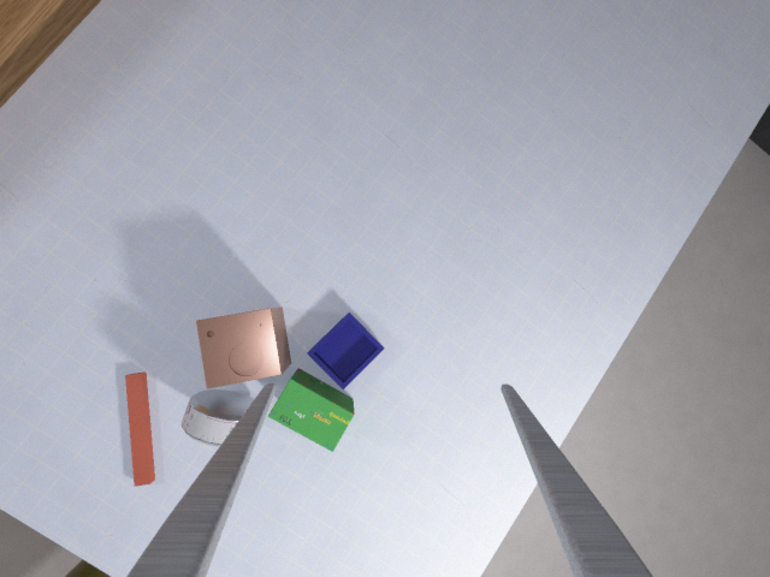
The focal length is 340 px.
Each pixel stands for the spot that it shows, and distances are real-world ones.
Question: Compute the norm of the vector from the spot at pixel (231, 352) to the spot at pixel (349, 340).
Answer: About 14.6 centimetres

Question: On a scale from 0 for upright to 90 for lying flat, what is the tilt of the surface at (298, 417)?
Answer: About 90 deg

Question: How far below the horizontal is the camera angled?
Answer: About 83 deg

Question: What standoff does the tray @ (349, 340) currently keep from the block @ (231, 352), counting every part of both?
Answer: About 2.4 centimetres

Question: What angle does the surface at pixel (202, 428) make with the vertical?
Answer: About 78 deg

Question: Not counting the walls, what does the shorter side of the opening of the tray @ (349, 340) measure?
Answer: About 5.4 centimetres

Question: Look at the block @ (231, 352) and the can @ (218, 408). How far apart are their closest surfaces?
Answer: About 1.7 centimetres

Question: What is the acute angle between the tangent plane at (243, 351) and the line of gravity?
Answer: About 89 deg

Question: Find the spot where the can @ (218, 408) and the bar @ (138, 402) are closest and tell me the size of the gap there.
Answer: About 6.6 centimetres

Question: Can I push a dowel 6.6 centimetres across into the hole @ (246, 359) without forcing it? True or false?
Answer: False

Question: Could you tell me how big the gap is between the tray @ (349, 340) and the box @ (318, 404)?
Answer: About 0.8 centimetres

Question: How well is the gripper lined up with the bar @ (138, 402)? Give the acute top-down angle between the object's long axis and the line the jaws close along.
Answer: About 84 deg

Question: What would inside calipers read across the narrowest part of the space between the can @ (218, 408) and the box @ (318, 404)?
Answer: About 1.0 centimetres

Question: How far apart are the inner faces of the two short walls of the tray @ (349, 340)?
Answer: About 6.3 centimetres

